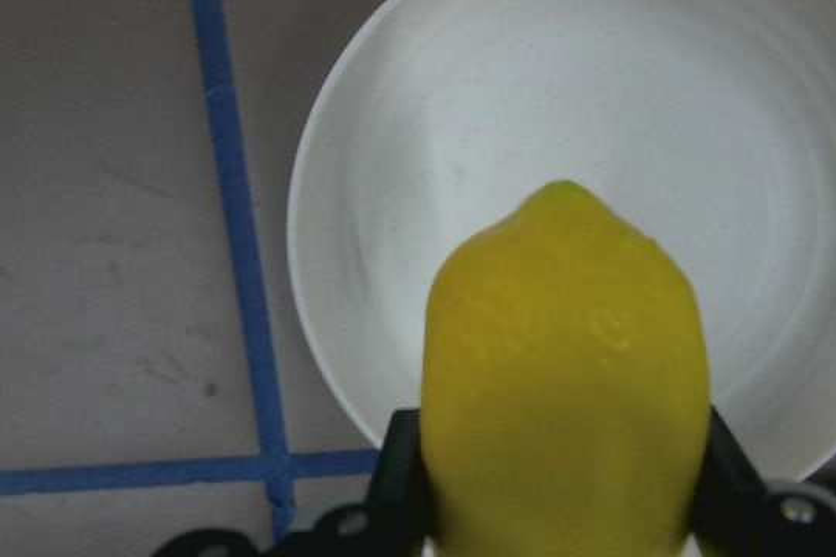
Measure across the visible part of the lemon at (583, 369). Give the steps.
Real span ≈ 5.1 cm
Endpoints: (423, 369), (706, 369)
Apparent span = 706 − 423 = 283 px
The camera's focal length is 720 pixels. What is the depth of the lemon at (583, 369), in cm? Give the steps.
Depth = focal length × real span / apparent span = 720 × 5.1 / 283 = 13.0 cm
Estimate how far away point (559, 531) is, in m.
0.125
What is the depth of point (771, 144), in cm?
23.5
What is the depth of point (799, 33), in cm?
22.0
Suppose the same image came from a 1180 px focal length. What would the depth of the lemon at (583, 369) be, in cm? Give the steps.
Depth = focal length × real span / apparent span = 1180 × 5.1 / 283 = 21.3 cm
